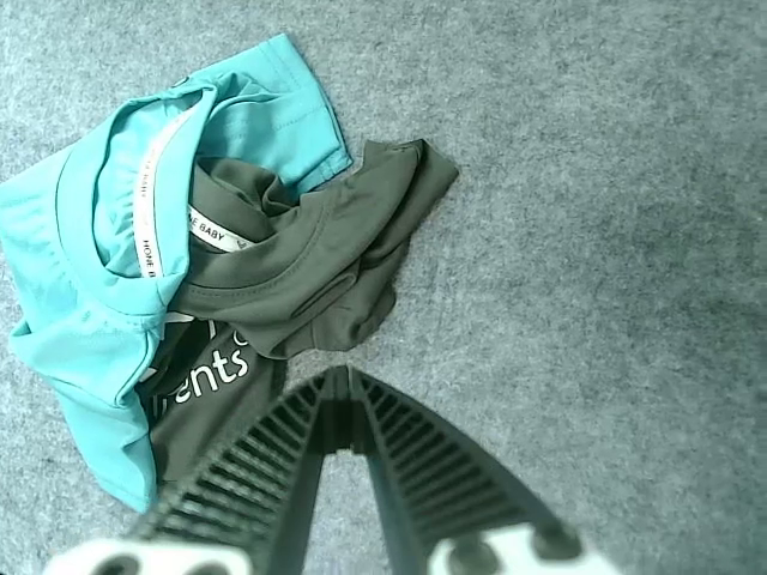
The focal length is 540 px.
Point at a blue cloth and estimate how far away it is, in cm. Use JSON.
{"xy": [94, 224], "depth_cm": 26.7}
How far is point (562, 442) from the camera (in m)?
0.264
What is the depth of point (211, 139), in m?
0.280
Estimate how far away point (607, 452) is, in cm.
25.9
